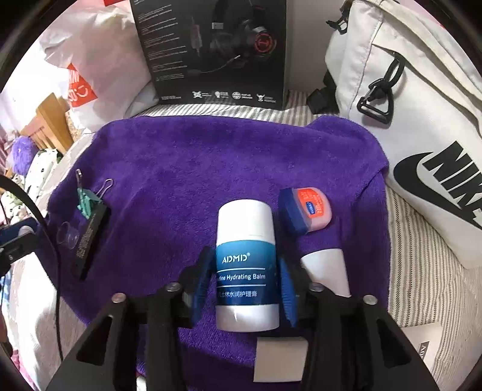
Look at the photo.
Does the blue-and-white balm tube fit in 7 centimetres of space side to side? Answer yes or no.

Yes.

So how far away from us is the blue-and-white balm tube in this picture? Use a full sentence.

Measured from the camera, the blue-and-white balm tube is 8.4 centimetres away.

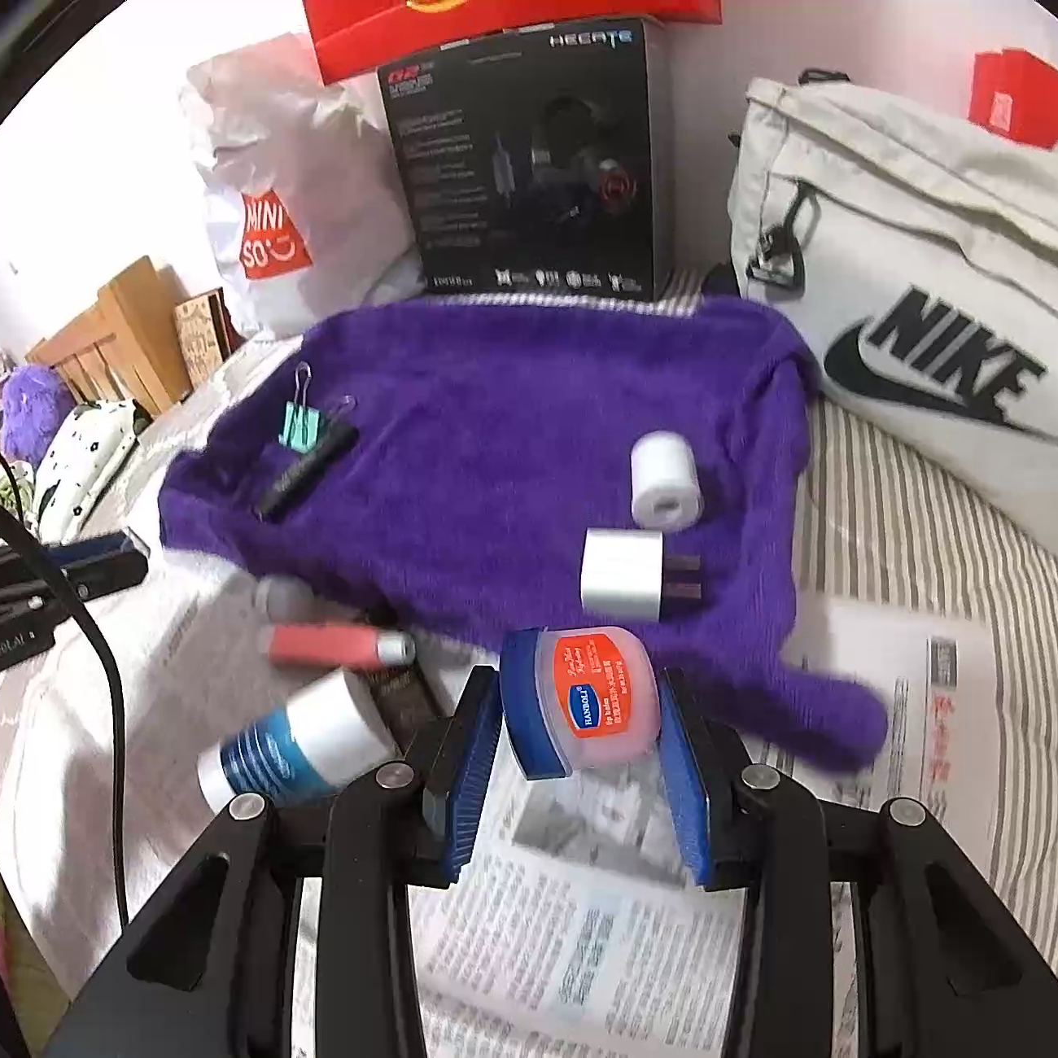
Does the white paper roll @ [665, 494] fit in 7 centimetres of space side to side? Answer yes or no.

Yes.

So how far away from us is the white paper roll @ [665, 494] in this picture? Use a full sentence.

Measured from the camera, the white paper roll @ [665, 494] is 19.9 centimetres away.

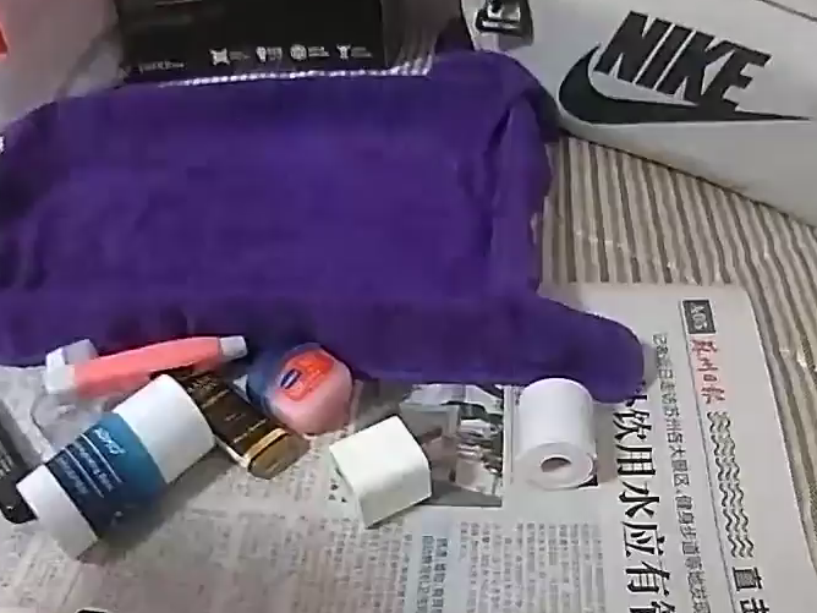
Does the small white roll @ [553, 441] fit in 5 centimetres of space side to side? Answer yes or no.

Yes.

So how far away from us is the purple towel @ [363, 214] in this picture? Use a full sentence.

Measured from the camera, the purple towel @ [363, 214] is 38.7 centimetres away.

